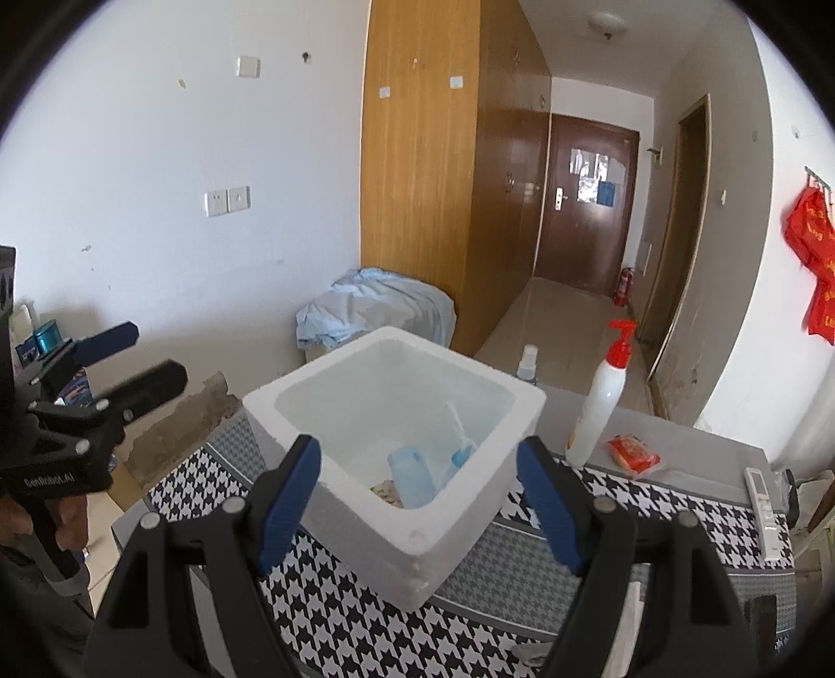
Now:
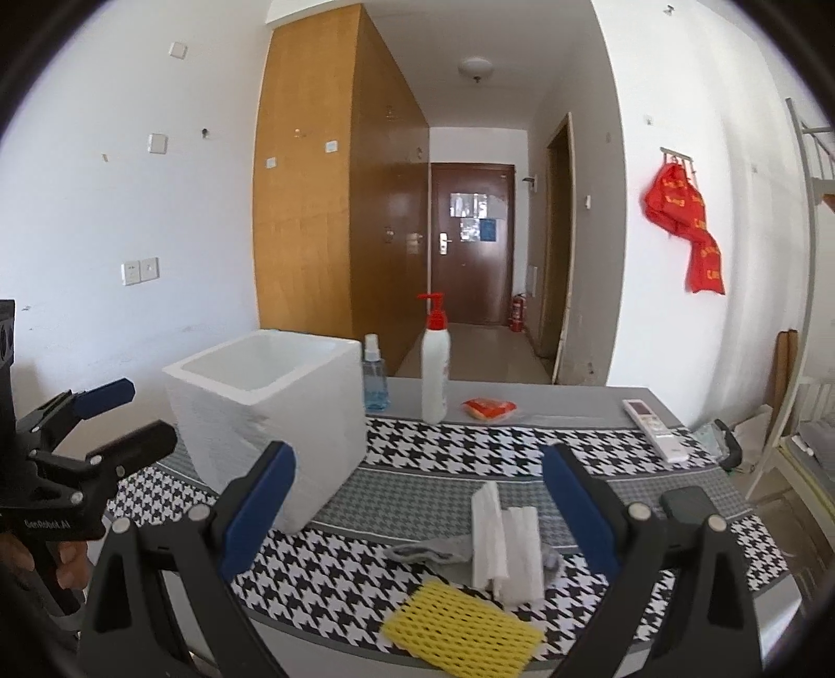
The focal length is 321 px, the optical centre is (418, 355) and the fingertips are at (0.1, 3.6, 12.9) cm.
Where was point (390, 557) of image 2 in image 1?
[513, 650]
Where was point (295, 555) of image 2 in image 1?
[409, 636]
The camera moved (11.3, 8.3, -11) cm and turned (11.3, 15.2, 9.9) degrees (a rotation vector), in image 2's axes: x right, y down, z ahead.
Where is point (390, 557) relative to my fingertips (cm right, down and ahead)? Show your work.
Same point in image 1: (513, 650)
Lens distortion: too large to triangulate
Depth by eye ≈ 24.9 cm
Right of the camera ≈ -2.6 cm
Down from the camera ≈ 18.4 cm
Offset = (right, down, depth) - fingertips = (-2.6, 18.4, 24.9) - (0.1, 3.6, 12.9) = (-2.7, 14.8, 12.0) cm
Between the fingers? no
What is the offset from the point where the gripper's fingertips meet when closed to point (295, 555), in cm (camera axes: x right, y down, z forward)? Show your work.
Same point in image 1: (409, 636)
Lens distortion: too large to triangulate
Depth by eye ≈ 25.2 cm
Right of the camera ≈ -12.0 cm
Down from the camera ≈ 19.6 cm
Offset = (right, down, depth) - fingertips = (-12.0, 19.6, 25.2) - (0.1, 3.6, 12.9) = (-12.1, 16.0, 12.3) cm
Between the fingers? no
